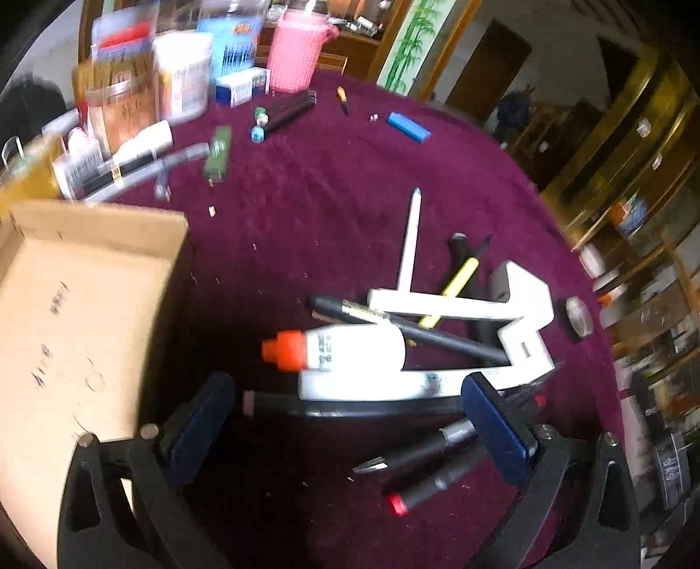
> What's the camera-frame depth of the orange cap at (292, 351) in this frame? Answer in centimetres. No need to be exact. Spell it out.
twelve centimetres
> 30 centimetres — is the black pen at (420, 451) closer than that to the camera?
yes
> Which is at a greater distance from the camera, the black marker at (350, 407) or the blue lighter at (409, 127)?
the blue lighter
